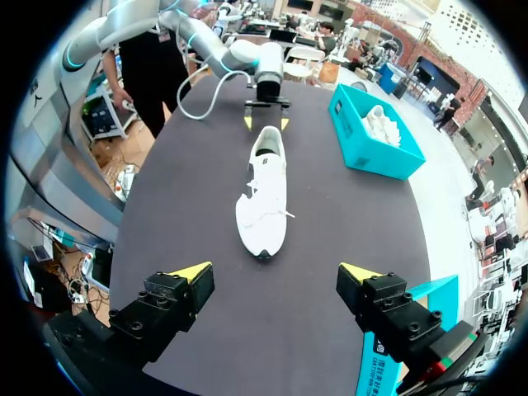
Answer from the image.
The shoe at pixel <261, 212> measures 10.3cm across.
